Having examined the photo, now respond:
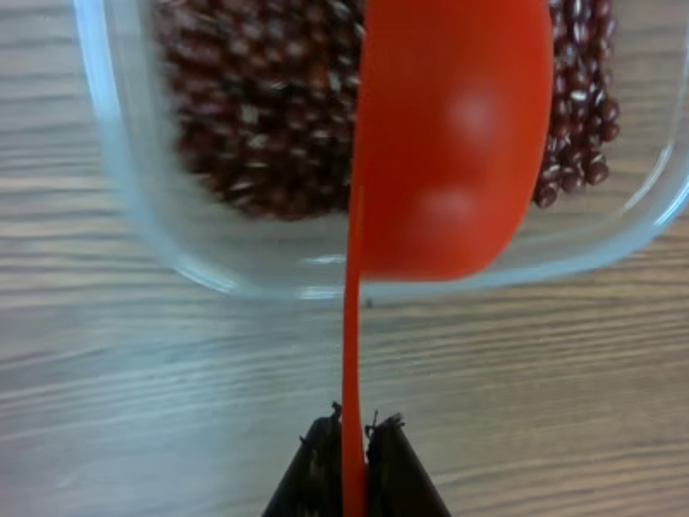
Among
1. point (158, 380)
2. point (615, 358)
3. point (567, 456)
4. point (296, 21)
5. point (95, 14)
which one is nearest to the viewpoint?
point (95, 14)

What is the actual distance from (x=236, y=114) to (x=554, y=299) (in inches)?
6.64

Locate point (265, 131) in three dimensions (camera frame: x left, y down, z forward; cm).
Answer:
(2.2, -3.6, 15.6)

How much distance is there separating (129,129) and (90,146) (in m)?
0.079

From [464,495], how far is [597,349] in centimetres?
10.4

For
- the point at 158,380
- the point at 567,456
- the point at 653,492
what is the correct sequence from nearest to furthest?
the point at 158,380 → the point at 567,456 → the point at 653,492

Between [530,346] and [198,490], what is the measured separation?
0.171m

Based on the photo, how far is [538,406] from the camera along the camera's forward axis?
0.276m

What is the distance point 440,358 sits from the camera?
0.838 feet

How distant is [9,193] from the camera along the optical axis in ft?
0.659

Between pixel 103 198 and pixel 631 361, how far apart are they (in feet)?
0.821

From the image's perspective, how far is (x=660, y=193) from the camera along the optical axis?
0.234 metres

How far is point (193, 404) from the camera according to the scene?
0.248 m

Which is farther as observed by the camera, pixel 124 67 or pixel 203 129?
pixel 203 129

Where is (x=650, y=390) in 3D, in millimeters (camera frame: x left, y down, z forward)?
(-158, 68, 281)

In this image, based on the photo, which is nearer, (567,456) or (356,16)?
(356,16)

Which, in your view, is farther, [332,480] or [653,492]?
[653,492]

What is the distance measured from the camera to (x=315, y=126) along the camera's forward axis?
15.8 cm

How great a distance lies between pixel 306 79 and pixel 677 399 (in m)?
0.260

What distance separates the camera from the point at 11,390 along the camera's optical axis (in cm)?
23.4

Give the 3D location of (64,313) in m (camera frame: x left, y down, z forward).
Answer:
(0.109, 0.021, 0.223)

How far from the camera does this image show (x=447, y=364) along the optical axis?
0.846ft

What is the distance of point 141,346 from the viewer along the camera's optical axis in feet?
0.764
